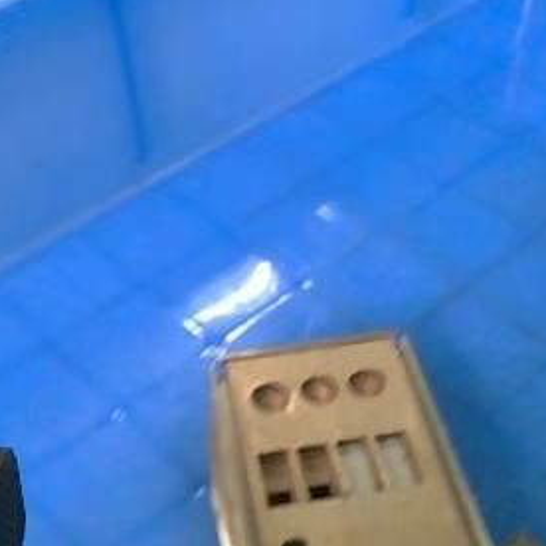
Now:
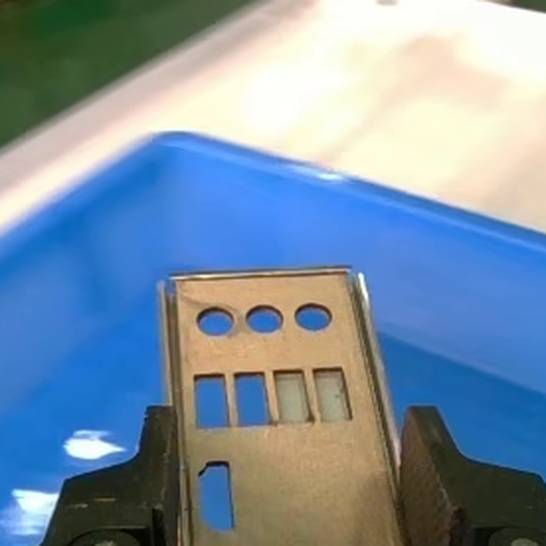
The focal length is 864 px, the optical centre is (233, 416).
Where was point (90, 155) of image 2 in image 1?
out of view
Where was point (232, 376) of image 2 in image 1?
moved
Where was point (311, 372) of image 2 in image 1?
moved
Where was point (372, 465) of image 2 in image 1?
moved
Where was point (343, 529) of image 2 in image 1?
moved
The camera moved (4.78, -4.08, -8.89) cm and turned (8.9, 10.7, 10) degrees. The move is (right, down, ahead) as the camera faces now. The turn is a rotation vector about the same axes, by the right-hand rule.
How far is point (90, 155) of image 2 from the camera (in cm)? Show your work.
Same point in image 1: out of view, so can't triangulate
Estimated depth ~ 52.4 cm
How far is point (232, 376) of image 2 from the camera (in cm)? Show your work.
Same point in image 1: it moved, so can't triangulate
Estimated depth ~ 18.7 cm
